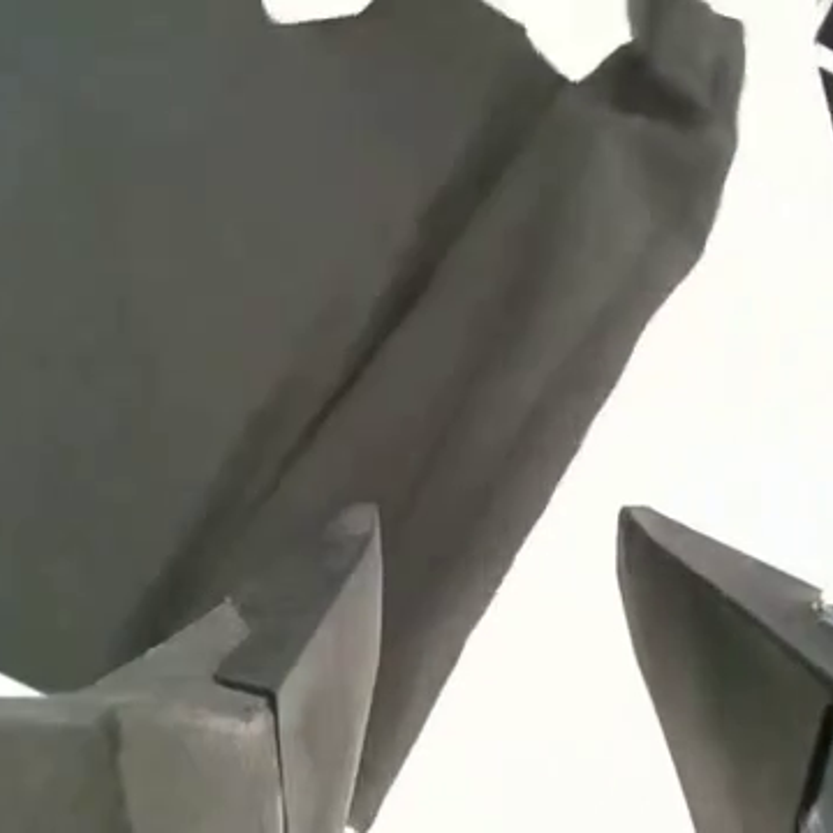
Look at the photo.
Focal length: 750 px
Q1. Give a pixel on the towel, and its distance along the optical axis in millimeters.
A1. (591, 304), 226 mm

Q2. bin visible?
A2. No

